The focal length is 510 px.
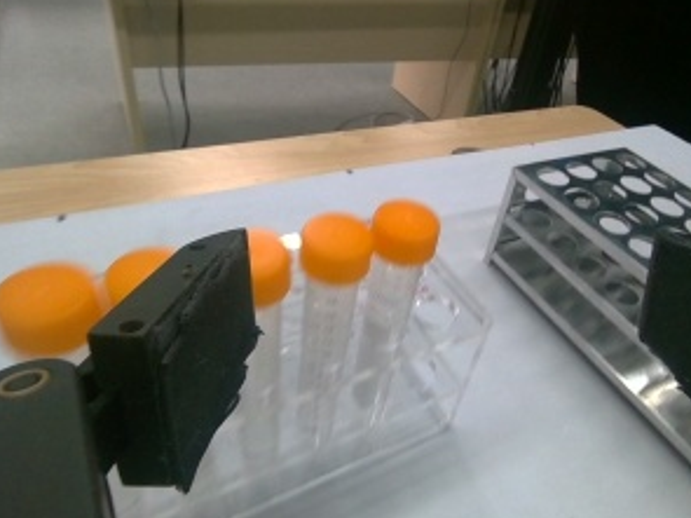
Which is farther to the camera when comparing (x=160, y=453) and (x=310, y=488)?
(x=310, y=488)

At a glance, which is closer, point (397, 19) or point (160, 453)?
point (160, 453)

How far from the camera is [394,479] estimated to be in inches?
8.54

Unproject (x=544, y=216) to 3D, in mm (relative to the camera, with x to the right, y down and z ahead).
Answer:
(119, -25, 293)

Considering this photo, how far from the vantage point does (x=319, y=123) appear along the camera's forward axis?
197.1cm

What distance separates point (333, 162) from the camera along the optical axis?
45.6cm

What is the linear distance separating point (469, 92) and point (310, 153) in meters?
1.487

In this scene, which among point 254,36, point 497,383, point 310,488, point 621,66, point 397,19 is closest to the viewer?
point 310,488

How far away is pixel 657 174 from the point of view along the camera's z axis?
29.9 cm

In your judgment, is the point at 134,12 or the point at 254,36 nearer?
the point at 134,12

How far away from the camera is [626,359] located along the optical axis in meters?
0.249

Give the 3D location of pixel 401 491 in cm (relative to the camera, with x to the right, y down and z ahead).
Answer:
(2.4, 9.8, 21.4)

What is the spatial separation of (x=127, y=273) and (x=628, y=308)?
0.751 ft

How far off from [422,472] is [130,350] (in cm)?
18.5

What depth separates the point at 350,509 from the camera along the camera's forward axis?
0.677 ft

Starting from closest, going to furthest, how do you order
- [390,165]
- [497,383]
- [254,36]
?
[497,383]
[390,165]
[254,36]

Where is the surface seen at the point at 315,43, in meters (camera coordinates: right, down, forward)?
(-0.088, -0.643, 1.519)

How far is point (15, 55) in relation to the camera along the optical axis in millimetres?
2252

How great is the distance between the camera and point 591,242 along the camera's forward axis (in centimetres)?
27.0

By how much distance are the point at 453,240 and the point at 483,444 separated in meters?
0.156

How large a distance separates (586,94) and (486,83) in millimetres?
490

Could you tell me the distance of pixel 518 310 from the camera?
0.301 meters

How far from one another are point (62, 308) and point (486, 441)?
18.7 centimetres
